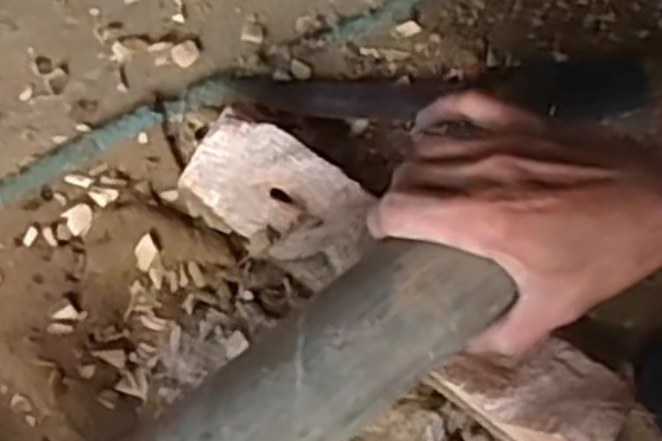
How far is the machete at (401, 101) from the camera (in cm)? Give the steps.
Opposite edges: (243, 98), (649, 74)
True size ~ 28.2 cm
Size in pixels = sqrt((649 - 243)**2 + (98 - 74)**2) = 407 px
Focal length ~ 950 px
Depth = focal length * true size / size in pixels = 950 * 28.2 / 407 = 65.8 cm
